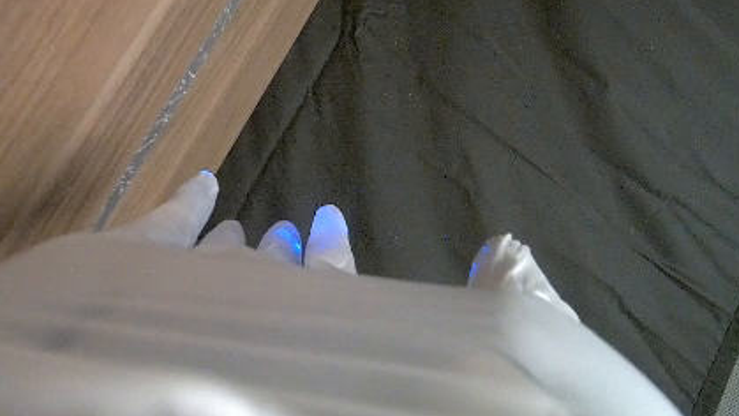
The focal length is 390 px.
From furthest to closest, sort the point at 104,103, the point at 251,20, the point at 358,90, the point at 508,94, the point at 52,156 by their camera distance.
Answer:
the point at 508,94 → the point at 358,90 → the point at 251,20 → the point at 104,103 → the point at 52,156

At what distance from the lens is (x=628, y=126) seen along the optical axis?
696 mm

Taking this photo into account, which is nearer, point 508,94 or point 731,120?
point 508,94

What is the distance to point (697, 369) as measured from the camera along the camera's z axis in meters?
0.70

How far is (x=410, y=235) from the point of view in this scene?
1.909ft

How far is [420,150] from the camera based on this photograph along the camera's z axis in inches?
23.39

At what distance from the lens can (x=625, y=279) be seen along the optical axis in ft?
2.22

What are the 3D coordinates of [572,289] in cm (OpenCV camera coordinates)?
(29.5, 11.3, 65.0)

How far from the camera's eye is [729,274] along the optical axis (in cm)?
73.2

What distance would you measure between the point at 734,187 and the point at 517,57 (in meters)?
0.41

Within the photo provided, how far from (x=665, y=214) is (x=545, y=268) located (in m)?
0.22

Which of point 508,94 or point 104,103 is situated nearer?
point 104,103

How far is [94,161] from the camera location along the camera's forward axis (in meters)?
0.20

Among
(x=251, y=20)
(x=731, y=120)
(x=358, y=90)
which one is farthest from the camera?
(x=731, y=120)

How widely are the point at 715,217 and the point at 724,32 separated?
11.39 inches

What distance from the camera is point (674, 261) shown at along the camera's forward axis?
2.312ft

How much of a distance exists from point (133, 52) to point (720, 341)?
2.919 ft

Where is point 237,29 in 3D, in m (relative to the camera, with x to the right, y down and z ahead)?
(-0.111, -0.137, 0.308)

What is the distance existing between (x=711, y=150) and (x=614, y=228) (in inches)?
8.54

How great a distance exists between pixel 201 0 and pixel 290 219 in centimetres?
33.5

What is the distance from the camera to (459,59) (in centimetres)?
62.1

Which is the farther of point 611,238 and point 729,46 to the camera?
point 729,46

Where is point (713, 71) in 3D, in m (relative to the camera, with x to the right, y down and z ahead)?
(0.554, -0.210, 0.748)
